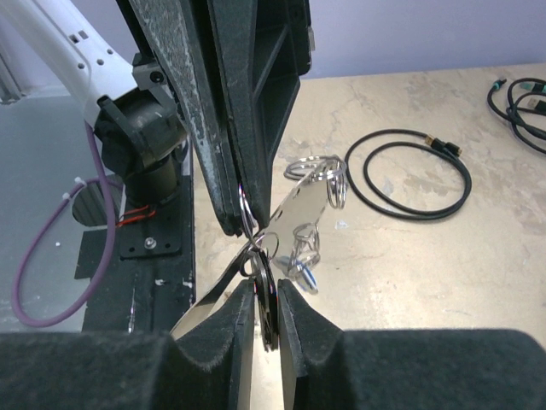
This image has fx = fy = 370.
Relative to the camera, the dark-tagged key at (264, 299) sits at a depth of 12.7 cm.
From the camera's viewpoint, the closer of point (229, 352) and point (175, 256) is point (229, 352).
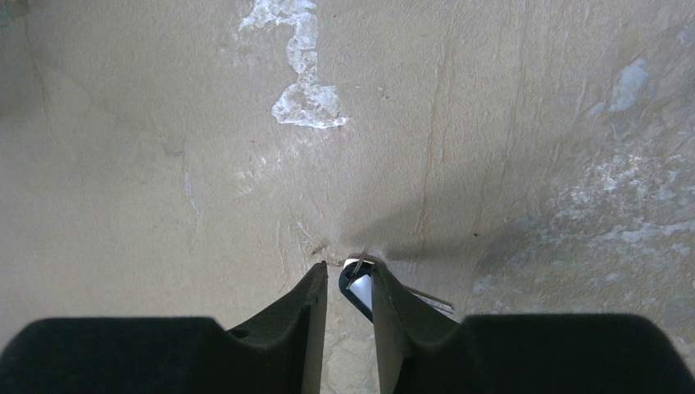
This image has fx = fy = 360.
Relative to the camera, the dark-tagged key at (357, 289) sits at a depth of 16.6 cm.
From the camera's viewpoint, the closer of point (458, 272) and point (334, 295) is point (458, 272).
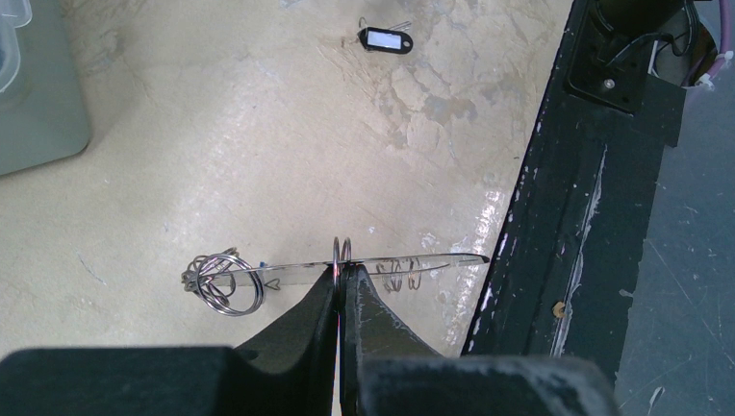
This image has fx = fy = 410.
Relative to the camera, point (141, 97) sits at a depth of 33.0 cm.
